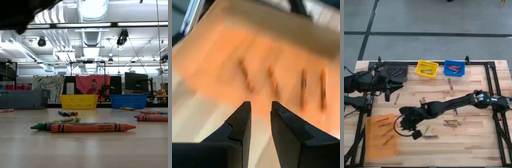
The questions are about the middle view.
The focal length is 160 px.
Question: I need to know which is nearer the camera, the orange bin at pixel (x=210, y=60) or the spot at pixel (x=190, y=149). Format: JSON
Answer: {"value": "spot at pixel (x=190, y=149)"}

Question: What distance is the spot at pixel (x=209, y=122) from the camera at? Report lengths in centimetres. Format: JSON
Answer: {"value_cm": 23.2}

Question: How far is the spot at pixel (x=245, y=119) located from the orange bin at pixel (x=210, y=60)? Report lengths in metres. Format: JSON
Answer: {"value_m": 0.229}

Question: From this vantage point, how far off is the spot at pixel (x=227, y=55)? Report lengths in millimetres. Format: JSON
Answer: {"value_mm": 298}

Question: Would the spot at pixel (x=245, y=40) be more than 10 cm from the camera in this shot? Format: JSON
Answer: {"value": true}

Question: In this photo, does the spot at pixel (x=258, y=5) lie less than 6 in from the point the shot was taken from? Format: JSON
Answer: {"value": false}

